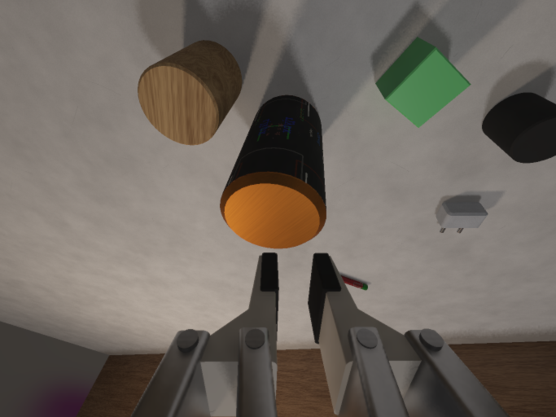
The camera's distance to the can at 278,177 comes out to 118 mm.
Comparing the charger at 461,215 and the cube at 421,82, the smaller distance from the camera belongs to the cube.
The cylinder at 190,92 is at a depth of 138 mm.
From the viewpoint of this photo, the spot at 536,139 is 166 mm away.
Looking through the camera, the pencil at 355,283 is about 406 mm away.
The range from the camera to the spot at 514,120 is 172 mm.
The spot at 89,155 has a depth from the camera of 276 mm.
